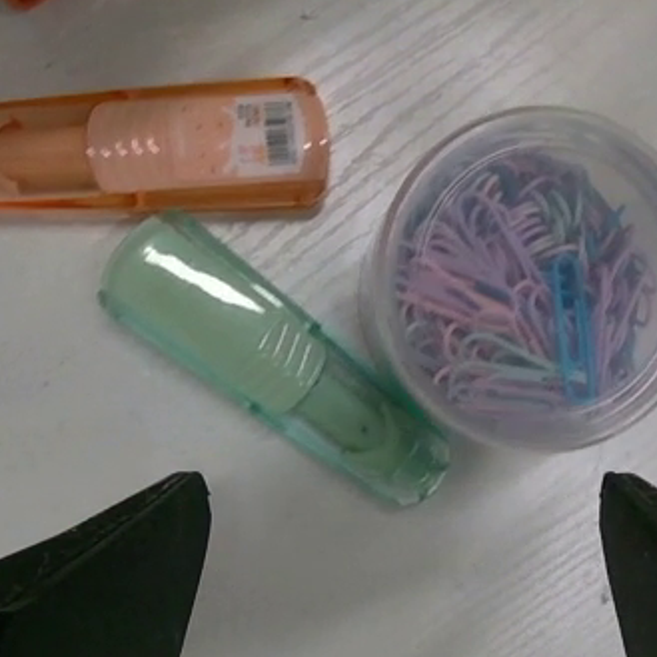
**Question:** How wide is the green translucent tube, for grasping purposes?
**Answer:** 2.4 cm

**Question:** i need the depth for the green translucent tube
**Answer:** 16.5 cm

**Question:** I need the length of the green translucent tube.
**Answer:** 8.6 cm

